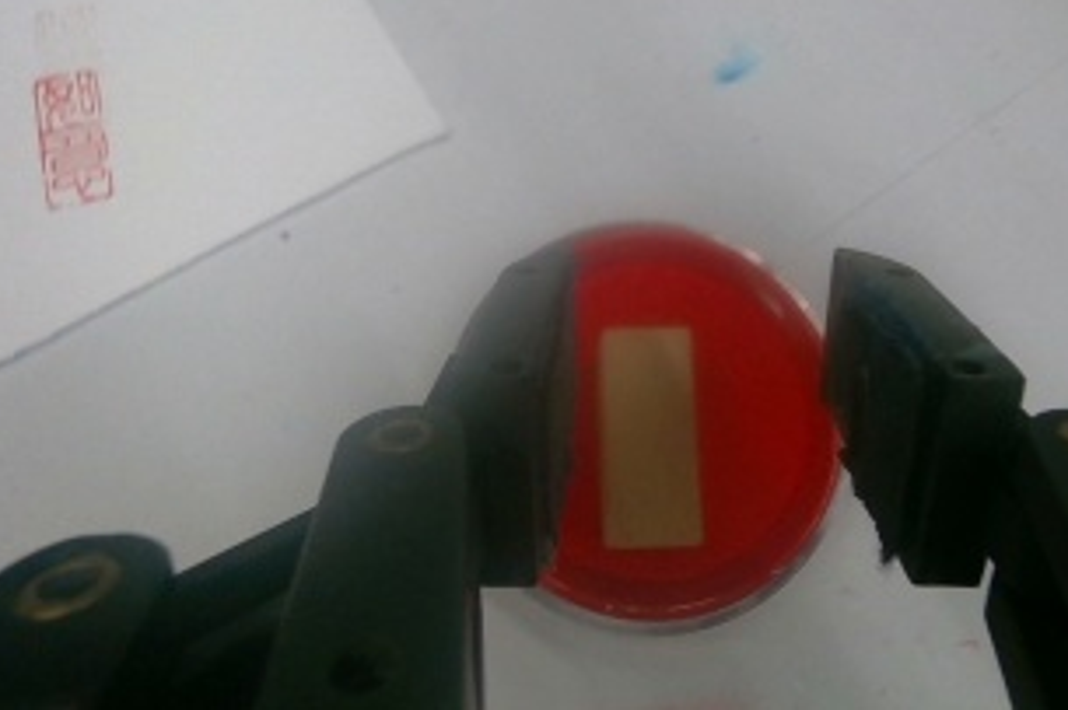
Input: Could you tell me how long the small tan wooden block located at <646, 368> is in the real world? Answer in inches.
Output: 1.4 inches
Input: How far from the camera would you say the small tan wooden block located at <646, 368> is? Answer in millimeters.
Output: 125 millimeters
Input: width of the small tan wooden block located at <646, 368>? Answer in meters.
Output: 0.015 meters
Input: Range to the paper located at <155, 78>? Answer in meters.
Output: 0.170 meters
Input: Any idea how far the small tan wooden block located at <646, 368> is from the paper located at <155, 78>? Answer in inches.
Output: 5.2 inches
